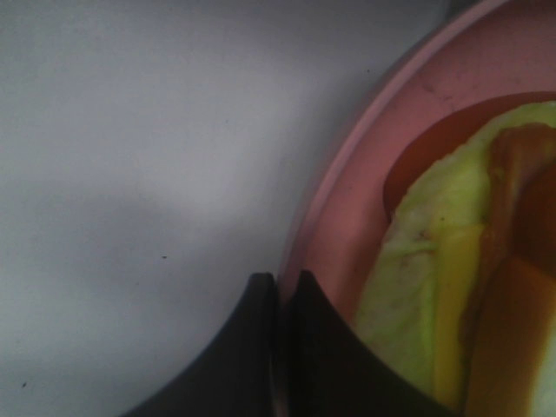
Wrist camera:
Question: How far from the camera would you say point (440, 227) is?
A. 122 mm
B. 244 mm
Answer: A

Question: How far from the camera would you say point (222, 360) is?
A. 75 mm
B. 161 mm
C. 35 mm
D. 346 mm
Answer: A

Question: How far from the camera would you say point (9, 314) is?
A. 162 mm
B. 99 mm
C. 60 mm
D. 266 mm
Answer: A

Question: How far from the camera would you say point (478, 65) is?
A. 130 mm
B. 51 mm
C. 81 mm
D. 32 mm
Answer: A

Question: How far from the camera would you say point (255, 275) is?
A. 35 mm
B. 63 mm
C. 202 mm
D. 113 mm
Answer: D

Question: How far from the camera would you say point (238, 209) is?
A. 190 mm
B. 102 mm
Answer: A

